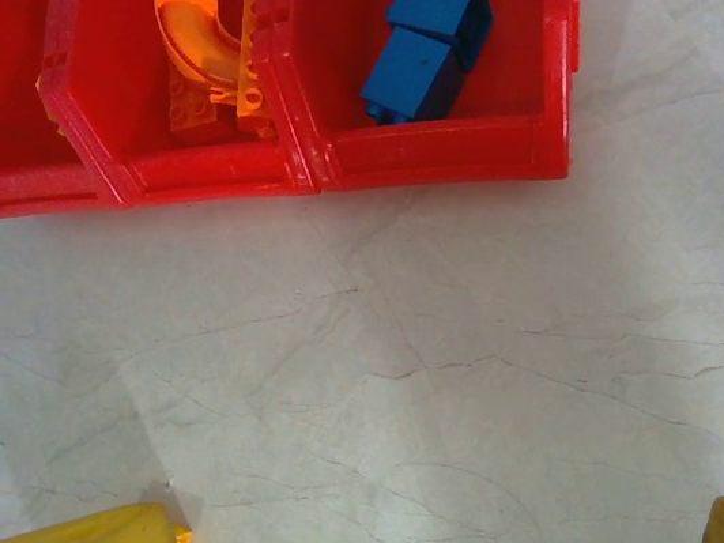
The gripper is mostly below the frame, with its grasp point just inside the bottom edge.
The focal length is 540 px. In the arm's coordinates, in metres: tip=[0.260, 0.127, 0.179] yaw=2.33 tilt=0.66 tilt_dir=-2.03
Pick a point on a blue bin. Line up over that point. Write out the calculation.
Blue bin: at (423, 56)
Going straight down, the gripper lands at: (530, 455)
Offset right in the image ≈ -0.037 m
Offset up in the image ≈ 0.186 m
Image right, in the arm's axes = (cos(yaw), sin(yaw)) = (cos(2.33), sin(2.33)) = (-0.688, 0.725)
Image up, in the arm's axes = (-sin(yaw), cos(yaw)) = (-0.725, -0.688)
Move = offset right · image right + offset up · image up = -0.037 · (-0.688, 0.725) + 0.186 · (-0.725, -0.688) = (-0.109, -0.155) m
Target = tip + move = (0.260, 0.127) + (-0.109, -0.155) = (0.151, -0.028) m
Distance to move = √((-0.109)² + (-0.155)²) = 0.189 m
Lined up before the move (within 0.02 m)? 0.189 ≥ 0.02, so no
